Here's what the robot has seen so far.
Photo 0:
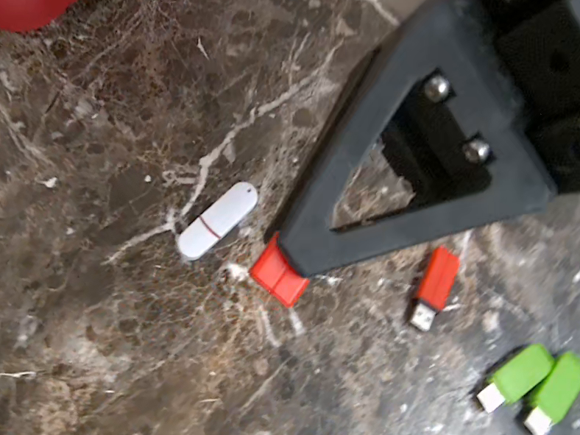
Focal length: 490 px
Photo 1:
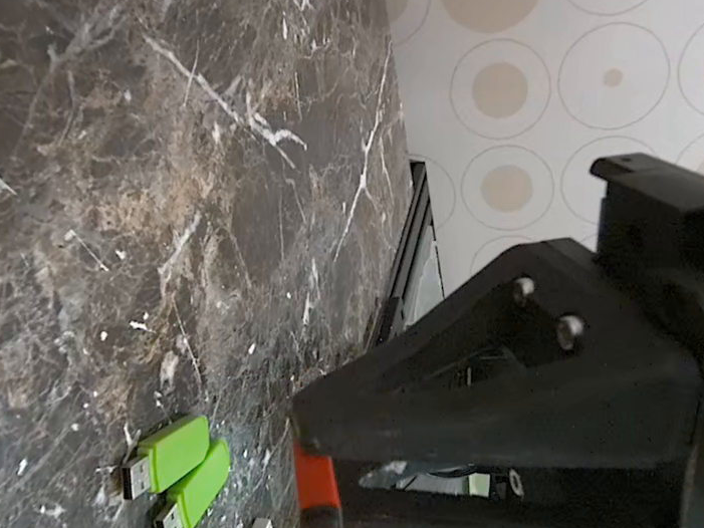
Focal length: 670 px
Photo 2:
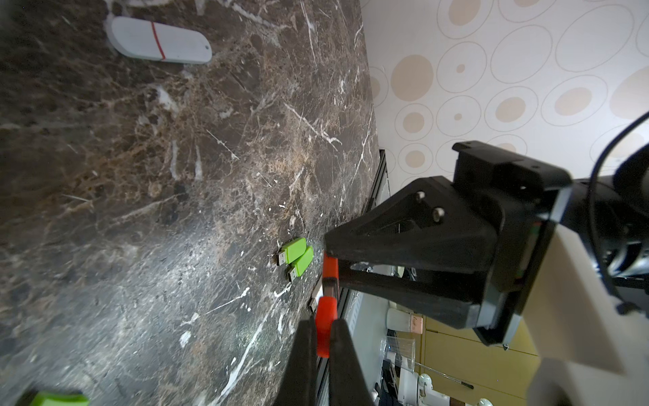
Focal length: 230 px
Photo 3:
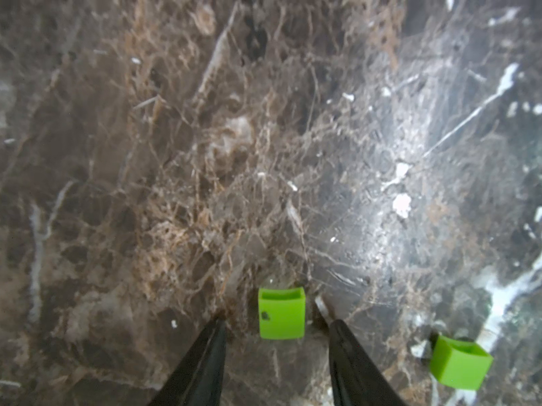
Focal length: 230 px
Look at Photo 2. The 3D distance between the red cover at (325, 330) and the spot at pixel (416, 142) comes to 702 mm.
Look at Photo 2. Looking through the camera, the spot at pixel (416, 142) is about 690 mm away.
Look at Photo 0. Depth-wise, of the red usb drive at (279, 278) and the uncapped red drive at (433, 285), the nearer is the red usb drive.
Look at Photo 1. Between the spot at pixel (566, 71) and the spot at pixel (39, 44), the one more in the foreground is the spot at pixel (39, 44).
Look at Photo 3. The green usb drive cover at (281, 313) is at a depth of 88 mm.
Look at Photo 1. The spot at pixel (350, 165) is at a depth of 522 mm.
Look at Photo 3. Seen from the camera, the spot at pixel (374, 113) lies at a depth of 84 mm.
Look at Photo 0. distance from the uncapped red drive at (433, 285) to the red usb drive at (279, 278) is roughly 185 mm
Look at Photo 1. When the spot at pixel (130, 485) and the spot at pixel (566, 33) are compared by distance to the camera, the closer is the spot at pixel (130, 485).
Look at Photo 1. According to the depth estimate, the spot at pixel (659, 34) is 661 mm from the camera.
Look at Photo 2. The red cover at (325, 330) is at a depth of 89 mm.
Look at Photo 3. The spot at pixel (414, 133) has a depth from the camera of 86 mm.
